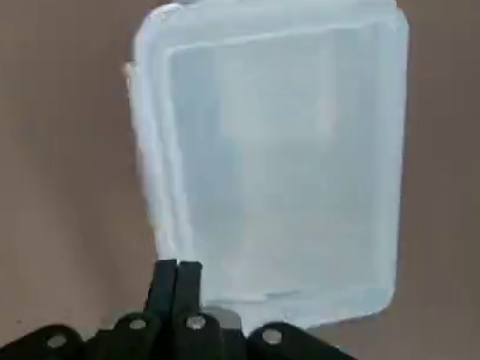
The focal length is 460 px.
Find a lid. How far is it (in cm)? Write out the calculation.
Pixel: (268, 75)
Edge pixels: (137, 137), (401, 137)
Apparent size = 401 - 137 = 264 px
True size: about 16.5 cm
Distance = focal length * true size / apparent size = 460 * 16.5 / 264 = 28.8 cm
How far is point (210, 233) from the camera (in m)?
0.316
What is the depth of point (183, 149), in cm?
28.4
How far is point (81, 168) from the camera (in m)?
0.426
